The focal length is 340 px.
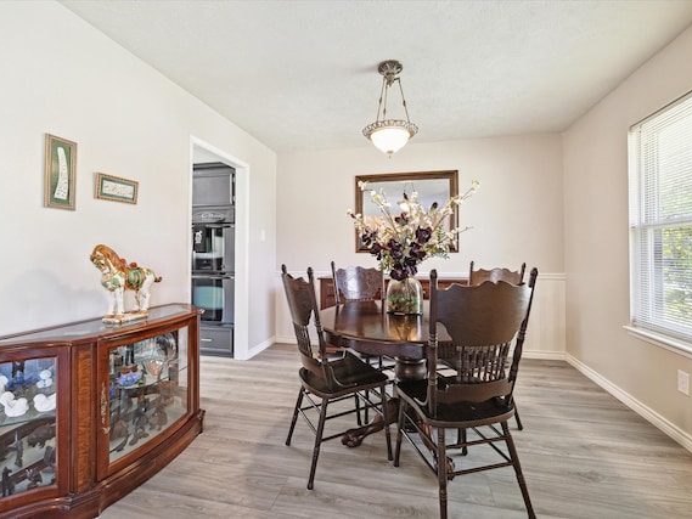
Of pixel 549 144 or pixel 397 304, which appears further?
pixel 549 144

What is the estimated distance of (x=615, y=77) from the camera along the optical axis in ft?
8.97

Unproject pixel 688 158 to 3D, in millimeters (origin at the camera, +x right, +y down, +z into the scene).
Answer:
(2151, -633, 2233)

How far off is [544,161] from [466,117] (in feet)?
4.02

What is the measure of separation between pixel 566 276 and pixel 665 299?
1.52 m

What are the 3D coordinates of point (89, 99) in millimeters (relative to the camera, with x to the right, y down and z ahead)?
(-1497, -934, 1960)

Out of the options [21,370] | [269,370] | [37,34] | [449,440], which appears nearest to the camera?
[21,370]

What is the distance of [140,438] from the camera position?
1819 millimetres

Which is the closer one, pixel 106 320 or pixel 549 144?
pixel 106 320

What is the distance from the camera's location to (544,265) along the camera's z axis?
403 cm

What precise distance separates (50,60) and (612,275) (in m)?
4.16

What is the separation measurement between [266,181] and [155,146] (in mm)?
1938

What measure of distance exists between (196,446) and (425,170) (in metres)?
3.62

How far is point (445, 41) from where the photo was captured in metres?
2.22

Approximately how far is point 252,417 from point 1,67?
95.1 inches

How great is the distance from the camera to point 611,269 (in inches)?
118

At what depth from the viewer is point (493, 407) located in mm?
1618

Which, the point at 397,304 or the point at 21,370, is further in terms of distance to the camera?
the point at 397,304

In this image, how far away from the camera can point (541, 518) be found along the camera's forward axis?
60.6 inches

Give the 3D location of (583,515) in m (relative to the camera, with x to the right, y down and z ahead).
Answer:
(1.05, 1.14, 1.56)

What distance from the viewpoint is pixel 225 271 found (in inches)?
155

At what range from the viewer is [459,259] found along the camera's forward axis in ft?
13.7

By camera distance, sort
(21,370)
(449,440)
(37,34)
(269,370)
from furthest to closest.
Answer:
1. (269,370)
2. (449,440)
3. (37,34)
4. (21,370)
